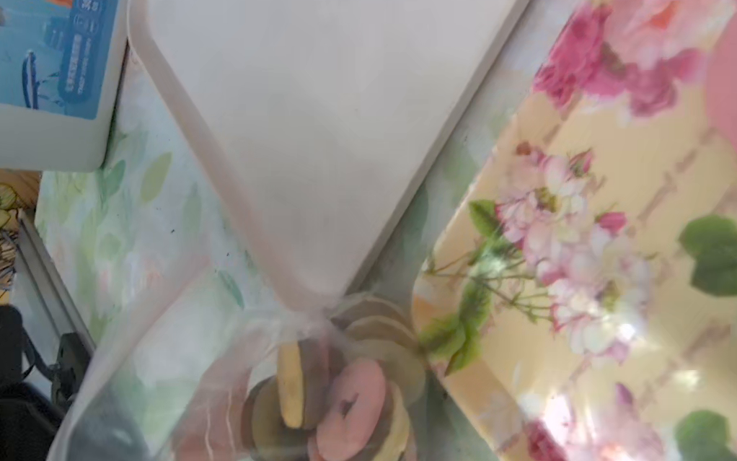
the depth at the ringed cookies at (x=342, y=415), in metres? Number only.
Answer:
0.153
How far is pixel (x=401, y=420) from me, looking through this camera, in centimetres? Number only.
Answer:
15.5
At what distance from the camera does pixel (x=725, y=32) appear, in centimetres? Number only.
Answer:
11.4
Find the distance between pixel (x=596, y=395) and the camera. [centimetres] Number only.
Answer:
14.7
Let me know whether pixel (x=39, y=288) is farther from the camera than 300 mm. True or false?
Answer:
True.
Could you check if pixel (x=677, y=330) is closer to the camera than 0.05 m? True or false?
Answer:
False.
